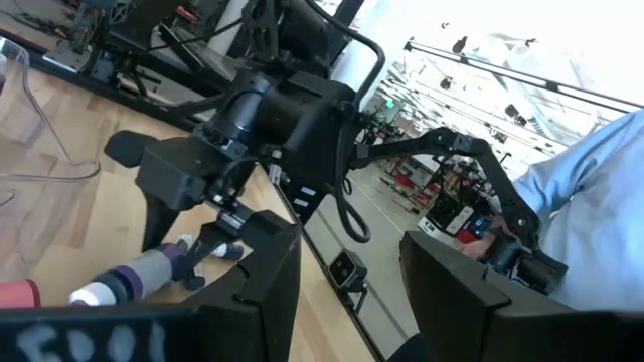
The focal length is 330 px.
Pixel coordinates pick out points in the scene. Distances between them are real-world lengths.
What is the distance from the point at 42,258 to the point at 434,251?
12.77 inches

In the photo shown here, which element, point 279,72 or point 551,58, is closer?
point 279,72

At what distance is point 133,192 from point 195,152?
0.750 feet

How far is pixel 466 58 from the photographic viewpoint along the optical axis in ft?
10.476

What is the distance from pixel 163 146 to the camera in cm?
24.0

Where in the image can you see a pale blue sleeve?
[564, 173]

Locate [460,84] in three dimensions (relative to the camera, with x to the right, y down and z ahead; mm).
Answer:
(1362, -997, 3261)

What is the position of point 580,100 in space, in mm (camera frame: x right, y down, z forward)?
(2088, -687, 2636)

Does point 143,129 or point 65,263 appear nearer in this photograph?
point 65,263

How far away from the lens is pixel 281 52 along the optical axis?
0.258 m

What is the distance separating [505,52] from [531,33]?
0.776 feet

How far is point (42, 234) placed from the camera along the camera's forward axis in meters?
0.282

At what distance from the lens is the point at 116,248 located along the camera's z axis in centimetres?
33.0

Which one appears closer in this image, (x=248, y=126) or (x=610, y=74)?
(x=248, y=126)

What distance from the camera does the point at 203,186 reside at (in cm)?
23.9

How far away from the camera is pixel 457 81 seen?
3281mm

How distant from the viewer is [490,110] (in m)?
3.107

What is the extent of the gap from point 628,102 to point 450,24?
1.662m
